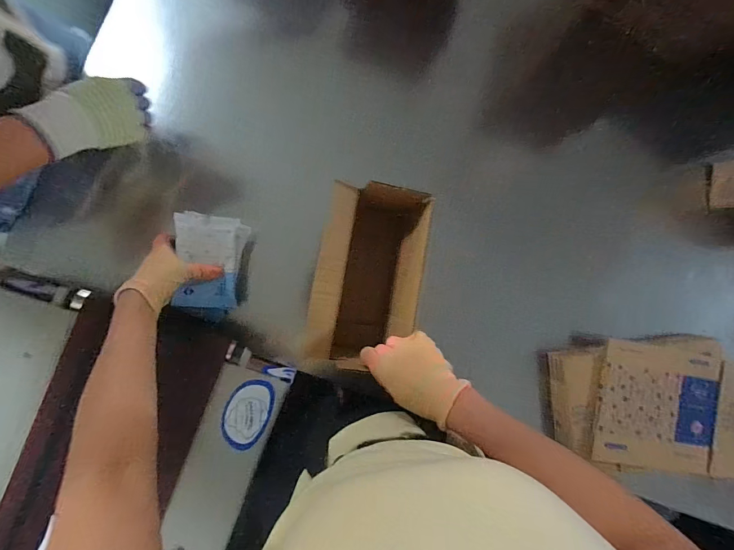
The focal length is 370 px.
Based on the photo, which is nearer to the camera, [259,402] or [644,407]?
[259,402]

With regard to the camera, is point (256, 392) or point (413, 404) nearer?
point (413, 404)

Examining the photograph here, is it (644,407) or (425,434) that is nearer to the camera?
(425,434)

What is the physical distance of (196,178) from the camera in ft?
2.65

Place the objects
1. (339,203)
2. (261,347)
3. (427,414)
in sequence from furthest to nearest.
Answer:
1. (261,347)
2. (339,203)
3. (427,414)

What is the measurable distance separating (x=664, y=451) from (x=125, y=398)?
0.85 metres

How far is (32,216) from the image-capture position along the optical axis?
1.810 ft

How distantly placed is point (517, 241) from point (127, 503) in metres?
0.88

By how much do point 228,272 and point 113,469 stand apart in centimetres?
28.8

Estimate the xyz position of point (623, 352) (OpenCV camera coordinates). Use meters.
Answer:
(0.442, 0.134, 0.638)

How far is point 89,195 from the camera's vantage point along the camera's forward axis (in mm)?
620

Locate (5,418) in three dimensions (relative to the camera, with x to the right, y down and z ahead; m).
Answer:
(-0.522, 0.207, 0.534)

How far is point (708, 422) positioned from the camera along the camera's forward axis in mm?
653

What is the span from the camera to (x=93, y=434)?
0.33 meters

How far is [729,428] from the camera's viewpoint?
0.73 meters

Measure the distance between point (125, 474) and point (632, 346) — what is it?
74.3 cm

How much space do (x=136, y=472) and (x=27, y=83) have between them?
46.5 centimetres

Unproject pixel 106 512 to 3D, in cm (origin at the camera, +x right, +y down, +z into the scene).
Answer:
(-20.6, 18.8, 29.3)

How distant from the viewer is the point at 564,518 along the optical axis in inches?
9.30

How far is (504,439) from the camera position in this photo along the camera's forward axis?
41.2 cm

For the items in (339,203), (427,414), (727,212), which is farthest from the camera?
(727,212)

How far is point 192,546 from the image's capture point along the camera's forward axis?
52.2cm

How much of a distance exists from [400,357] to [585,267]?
65.0 cm
